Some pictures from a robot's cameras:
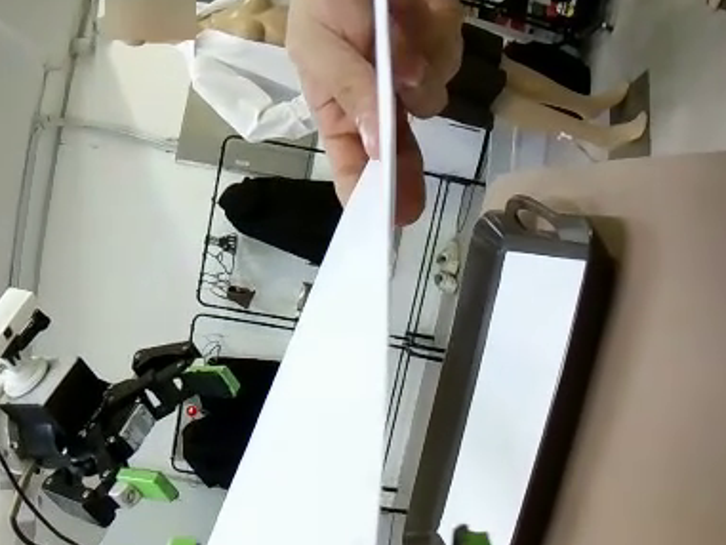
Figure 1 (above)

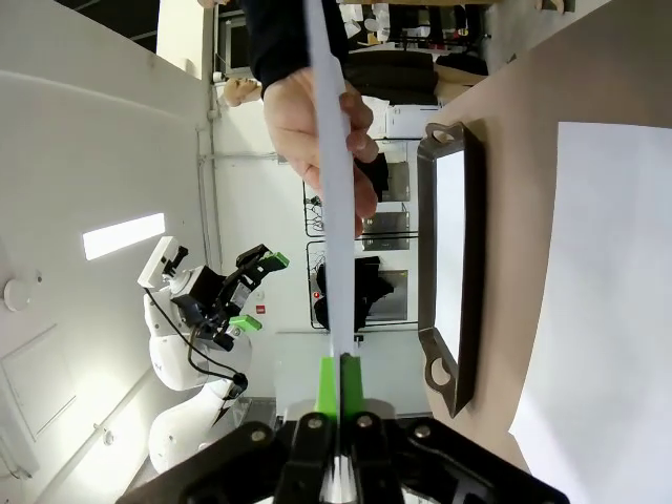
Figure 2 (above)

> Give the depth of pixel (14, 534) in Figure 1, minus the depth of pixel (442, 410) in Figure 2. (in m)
-0.16 m
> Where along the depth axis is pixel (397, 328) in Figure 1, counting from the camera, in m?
4.60 m
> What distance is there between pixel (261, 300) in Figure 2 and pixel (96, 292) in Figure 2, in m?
2.73 m
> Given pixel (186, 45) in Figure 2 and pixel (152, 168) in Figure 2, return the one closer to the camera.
pixel (152, 168) in Figure 2
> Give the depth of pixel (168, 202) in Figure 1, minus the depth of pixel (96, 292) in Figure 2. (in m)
2.16 m
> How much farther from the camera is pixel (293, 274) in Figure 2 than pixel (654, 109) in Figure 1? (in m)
2.63 m
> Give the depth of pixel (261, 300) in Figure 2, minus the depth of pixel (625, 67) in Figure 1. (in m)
2.50 m
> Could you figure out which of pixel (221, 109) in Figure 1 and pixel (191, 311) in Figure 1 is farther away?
pixel (191, 311) in Figure 1
